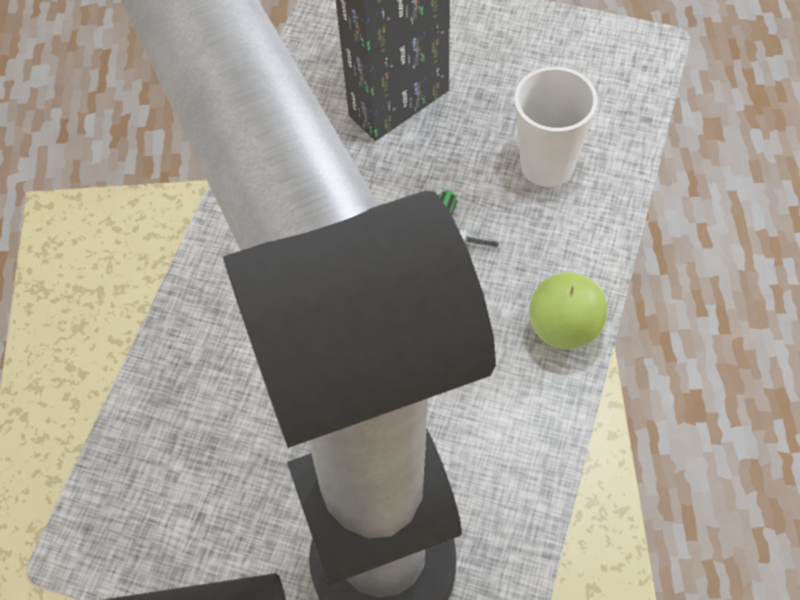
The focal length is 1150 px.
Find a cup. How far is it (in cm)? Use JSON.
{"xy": [552, 108], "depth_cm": 99.6}
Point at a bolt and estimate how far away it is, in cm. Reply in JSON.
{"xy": [478, 240], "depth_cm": 97.8}
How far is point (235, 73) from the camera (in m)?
0.507
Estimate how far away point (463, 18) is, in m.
1.115
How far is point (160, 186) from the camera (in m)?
1.028
